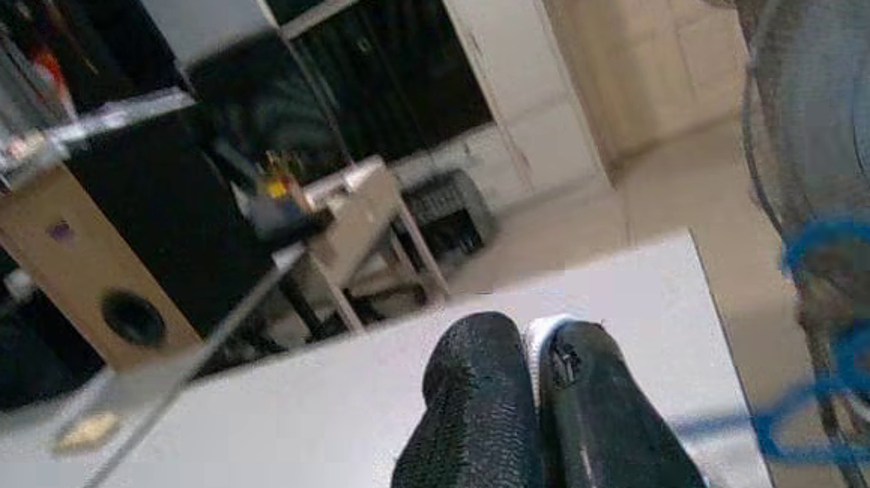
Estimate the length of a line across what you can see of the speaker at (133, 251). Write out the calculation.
Actual size ≈ 34.1 cm
Endpoints: (76, 142), (184, 347)
Size in the image = √((184 − 76)² + (347 − 142)²) = 232 px
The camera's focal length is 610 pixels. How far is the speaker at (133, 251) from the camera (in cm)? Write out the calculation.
Distance from the camera = focal length × actual size / size in the image = 610 × 34.1 / 232 = 89.7 cm
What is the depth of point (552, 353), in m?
0.083
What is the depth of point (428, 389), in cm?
8.7
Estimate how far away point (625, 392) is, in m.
0.073
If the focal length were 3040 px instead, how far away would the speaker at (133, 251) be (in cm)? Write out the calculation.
Distance from the camera = focal length × actual size / size in the image = 3040 × 34.1 / 232 = 446.8 cm
